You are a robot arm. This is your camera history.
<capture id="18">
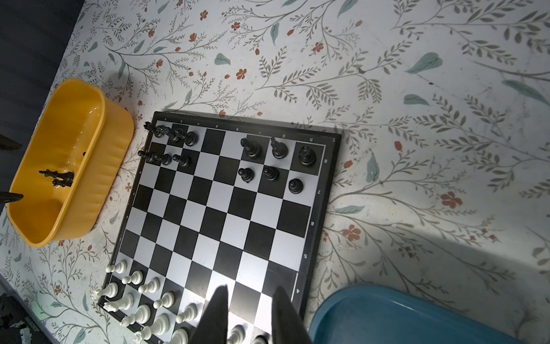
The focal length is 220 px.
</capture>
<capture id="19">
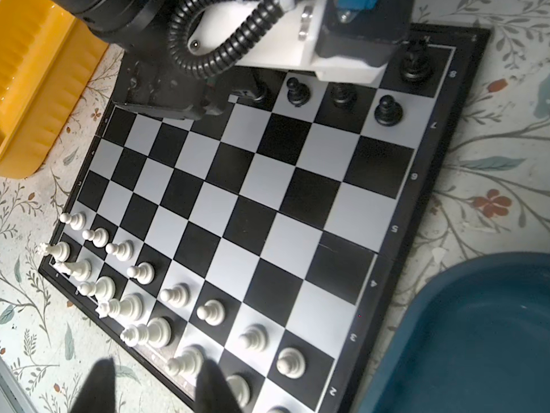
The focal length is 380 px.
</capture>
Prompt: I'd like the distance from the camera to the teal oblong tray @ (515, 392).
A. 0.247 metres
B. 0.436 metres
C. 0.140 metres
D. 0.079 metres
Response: A. 0.247 metres

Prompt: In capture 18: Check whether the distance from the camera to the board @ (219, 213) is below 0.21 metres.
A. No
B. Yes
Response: A. No

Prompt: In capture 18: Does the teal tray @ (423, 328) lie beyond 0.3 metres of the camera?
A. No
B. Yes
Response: A. No

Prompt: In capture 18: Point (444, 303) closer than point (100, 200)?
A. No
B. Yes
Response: B. Yes

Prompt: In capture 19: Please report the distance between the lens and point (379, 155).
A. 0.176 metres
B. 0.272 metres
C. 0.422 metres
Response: B. 0.272 metres

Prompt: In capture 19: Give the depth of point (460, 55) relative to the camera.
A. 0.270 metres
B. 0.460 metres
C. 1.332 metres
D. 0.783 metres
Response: A. 0.270 metres

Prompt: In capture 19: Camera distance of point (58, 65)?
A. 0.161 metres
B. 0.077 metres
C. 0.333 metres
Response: C. 0.333 metres

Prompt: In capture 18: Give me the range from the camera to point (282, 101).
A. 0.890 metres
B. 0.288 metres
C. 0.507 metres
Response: B. 0.288 metres

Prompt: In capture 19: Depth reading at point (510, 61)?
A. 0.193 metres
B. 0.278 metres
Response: B. 0.278 metres

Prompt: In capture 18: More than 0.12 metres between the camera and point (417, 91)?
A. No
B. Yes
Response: B. Yes

